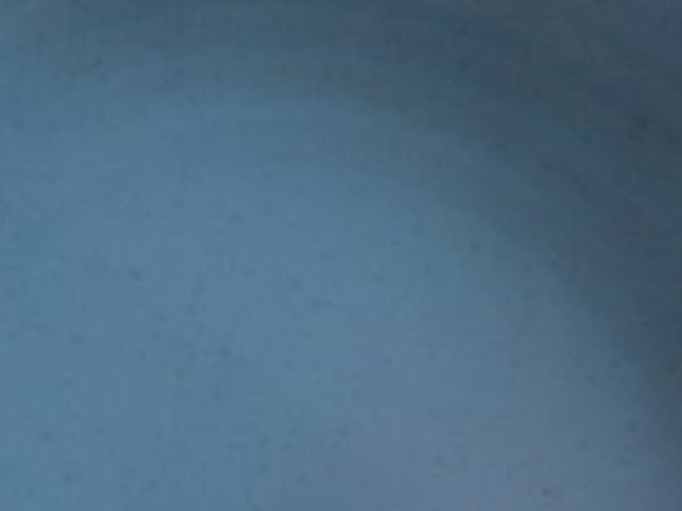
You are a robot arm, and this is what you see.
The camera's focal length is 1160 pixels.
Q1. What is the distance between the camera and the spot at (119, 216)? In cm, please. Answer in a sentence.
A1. It's about 18.2 centimetres away.

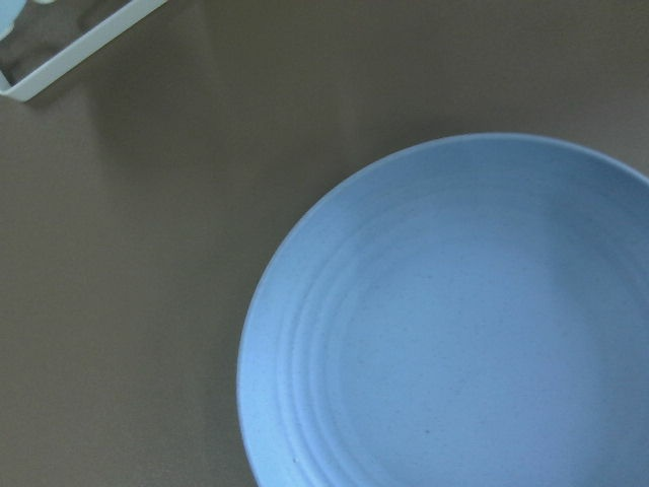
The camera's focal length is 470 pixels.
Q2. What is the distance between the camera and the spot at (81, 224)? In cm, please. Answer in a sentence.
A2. It's about 24.1 centimetres away.

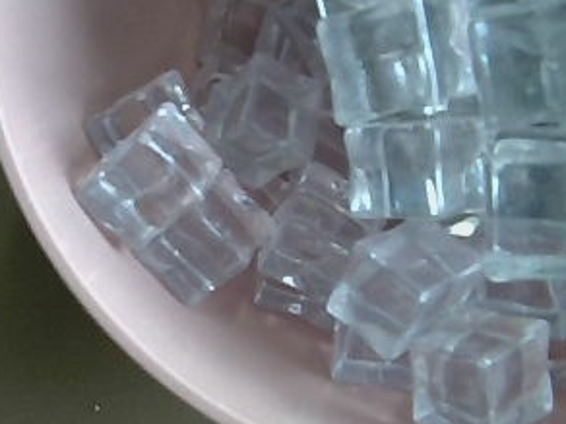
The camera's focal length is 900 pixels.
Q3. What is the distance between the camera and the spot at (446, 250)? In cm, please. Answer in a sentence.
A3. It's about 20.1 centimetres away.

